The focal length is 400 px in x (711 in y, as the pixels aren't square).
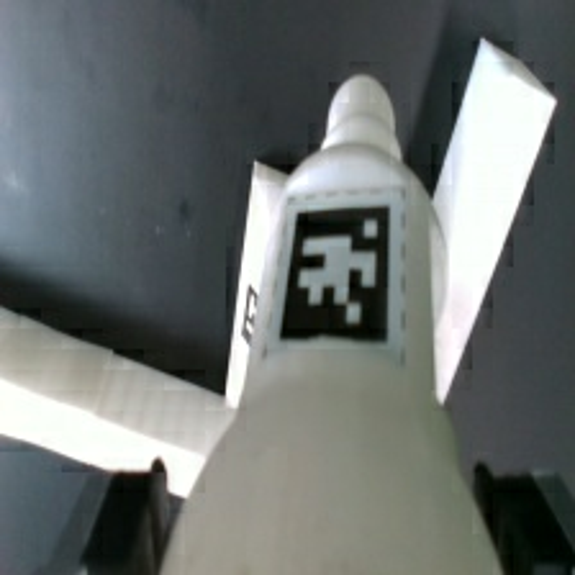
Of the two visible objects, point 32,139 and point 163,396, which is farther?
point 163,396

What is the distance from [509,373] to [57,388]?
0.845 feet

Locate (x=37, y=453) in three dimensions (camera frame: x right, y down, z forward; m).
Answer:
(-0.167, 0.063, 0.266)

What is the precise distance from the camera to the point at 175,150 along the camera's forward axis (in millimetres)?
202

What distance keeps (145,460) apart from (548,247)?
22.8 cm

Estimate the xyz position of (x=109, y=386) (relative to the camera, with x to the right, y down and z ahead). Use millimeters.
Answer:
(-103, 33, 229)

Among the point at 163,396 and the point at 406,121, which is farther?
the point at 163,396

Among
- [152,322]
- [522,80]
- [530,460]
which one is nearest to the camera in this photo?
[522,80]

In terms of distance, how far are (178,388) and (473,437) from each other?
0.609 ft

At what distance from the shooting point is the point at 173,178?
20.7 cm

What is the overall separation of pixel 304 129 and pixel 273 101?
0.055ft

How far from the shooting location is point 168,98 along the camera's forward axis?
0.19 metres

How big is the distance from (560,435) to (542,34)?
0.500ft

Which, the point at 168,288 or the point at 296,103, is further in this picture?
the point at 168,288

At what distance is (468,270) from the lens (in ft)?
0.61

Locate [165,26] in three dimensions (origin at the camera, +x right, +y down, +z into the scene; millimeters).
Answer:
(-57, -65, 183)

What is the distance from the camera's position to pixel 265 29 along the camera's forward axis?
183mm

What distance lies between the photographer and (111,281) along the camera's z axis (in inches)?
8.89

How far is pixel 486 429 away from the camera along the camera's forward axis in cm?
25.9

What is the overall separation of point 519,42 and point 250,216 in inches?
5.25

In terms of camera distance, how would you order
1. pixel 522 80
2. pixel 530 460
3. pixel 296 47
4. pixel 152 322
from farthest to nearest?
pixel 530 460 → pixel 152 322 → pixel 296 47 → pixel 522 80

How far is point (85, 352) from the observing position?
236 millimetres

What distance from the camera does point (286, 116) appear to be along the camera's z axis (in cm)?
19.6
